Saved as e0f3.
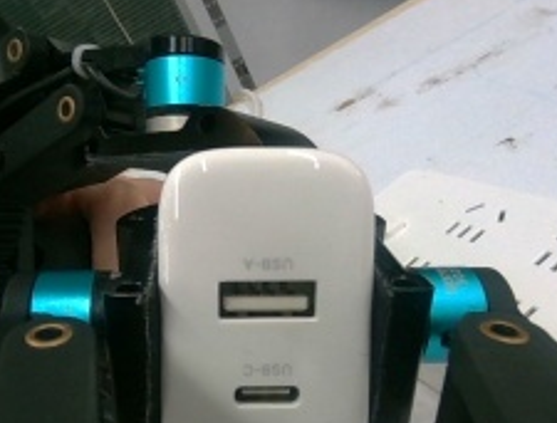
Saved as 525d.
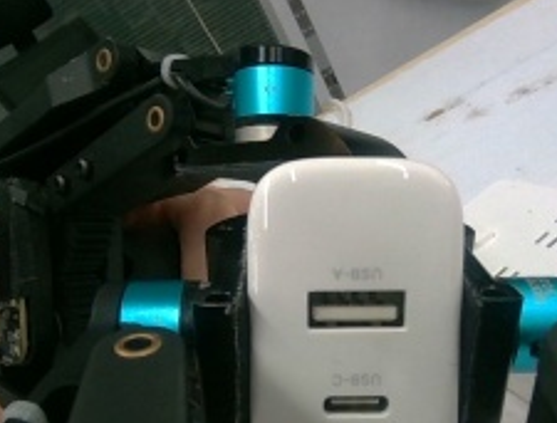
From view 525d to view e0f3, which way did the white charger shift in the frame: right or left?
left

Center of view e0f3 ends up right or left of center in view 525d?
right

